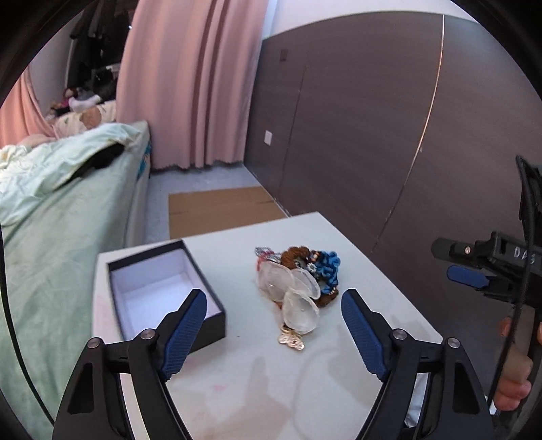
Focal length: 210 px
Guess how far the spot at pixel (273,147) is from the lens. Around 127.7cm
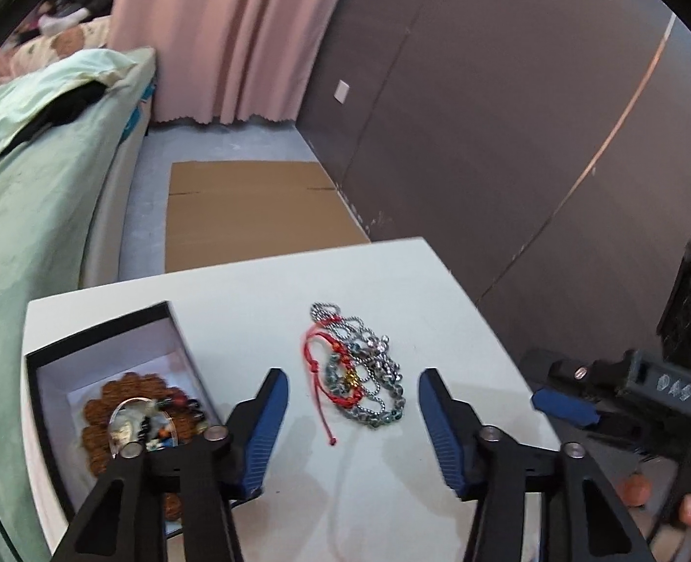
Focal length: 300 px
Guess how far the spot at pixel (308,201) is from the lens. Around 111.9cm
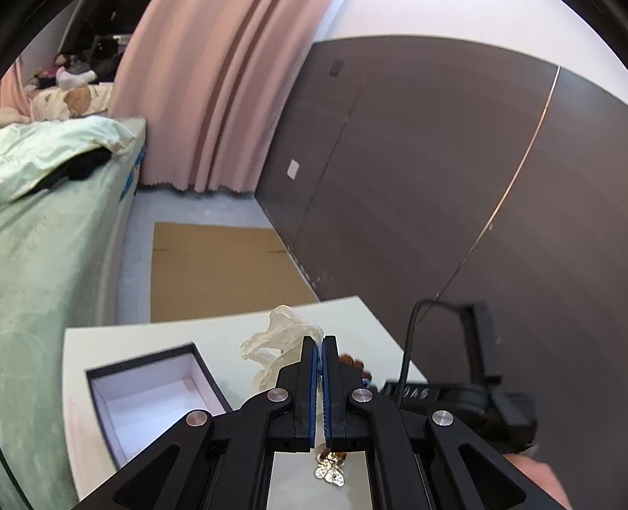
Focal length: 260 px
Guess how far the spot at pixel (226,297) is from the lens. Around 93.1cm
